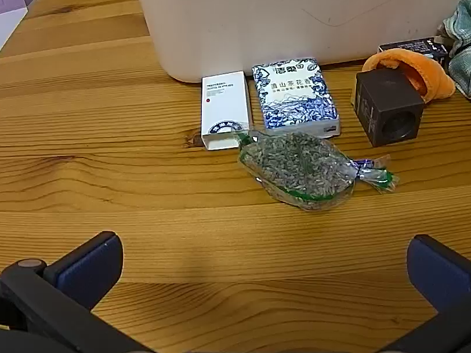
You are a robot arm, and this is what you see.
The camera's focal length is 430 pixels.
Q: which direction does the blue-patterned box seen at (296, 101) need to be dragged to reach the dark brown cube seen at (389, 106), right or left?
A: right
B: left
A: A
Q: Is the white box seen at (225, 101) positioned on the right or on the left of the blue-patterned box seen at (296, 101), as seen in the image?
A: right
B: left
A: B
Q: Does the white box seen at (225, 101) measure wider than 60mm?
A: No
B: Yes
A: A
